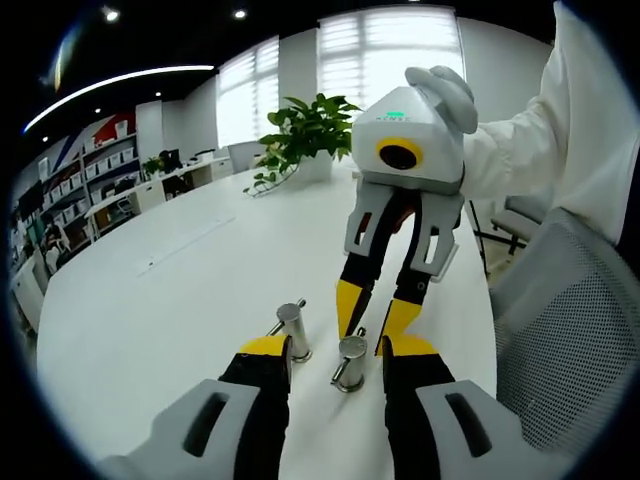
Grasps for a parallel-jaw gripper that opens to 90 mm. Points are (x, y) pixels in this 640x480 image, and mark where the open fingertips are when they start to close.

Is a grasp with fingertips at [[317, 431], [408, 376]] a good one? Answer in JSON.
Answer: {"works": false, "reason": "misses"}

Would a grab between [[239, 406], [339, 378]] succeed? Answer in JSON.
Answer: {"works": false, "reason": "finger_hits_object"}

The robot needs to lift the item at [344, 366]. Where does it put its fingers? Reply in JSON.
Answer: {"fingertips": [[323, 348], [373, 389]]}

